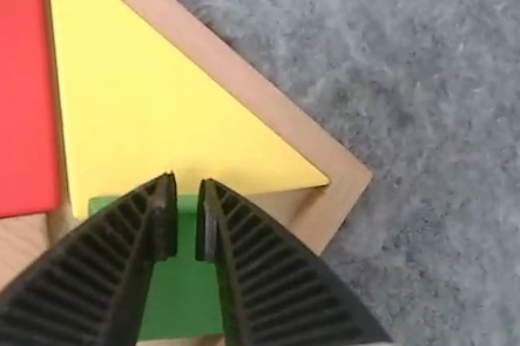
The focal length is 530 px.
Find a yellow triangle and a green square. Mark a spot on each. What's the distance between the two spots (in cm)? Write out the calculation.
Yellow triangle: pixel (147, 114), depth ≈ 13.3 cm
Green square: pixel (183, 307), depth ≈ 12.6 cm
Difference in the image plane ≈ 4.6 cm
Depth difference = 13.3 − 12.6 = 0.7 cm
Total distance = √(difference in the image plane² + depth difference²) = √(4.6² + 0.7²) = 4.7 cm
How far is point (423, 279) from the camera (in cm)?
15.9
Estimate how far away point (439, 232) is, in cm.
16.1
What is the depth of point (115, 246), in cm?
10.2
